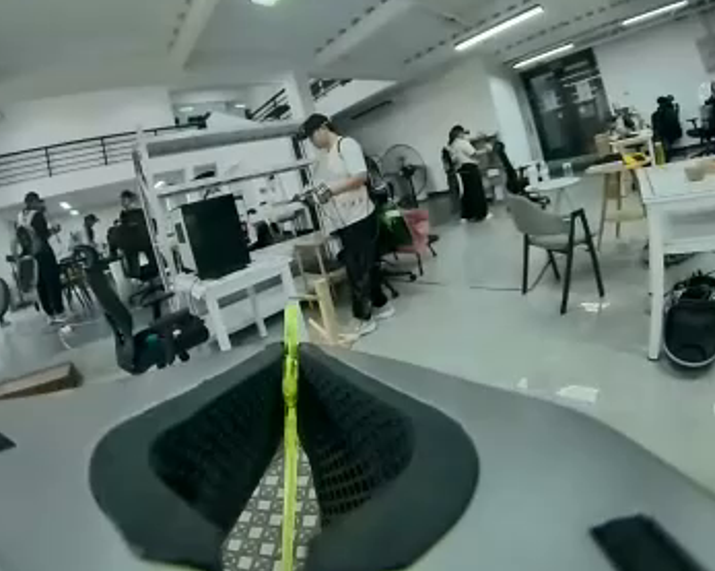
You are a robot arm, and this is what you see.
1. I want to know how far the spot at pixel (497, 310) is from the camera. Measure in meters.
2.23 m
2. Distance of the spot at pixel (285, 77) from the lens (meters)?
3.07 m
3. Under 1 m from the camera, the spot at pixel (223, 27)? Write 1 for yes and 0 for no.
0
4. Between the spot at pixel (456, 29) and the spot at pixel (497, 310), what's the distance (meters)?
3.81 m
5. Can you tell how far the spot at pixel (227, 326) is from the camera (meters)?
2.51 m
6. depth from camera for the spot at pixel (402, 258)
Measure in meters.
3.68 m
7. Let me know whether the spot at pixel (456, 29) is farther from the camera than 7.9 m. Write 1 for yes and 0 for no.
0
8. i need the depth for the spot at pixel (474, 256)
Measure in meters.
3.25 m
